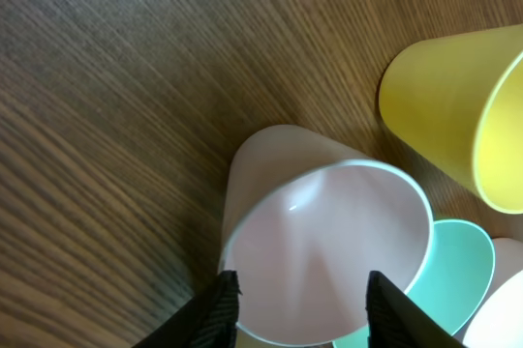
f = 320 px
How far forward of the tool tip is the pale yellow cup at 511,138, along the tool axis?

81mm.

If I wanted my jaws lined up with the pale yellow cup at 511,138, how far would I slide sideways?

106mm to the right or so.

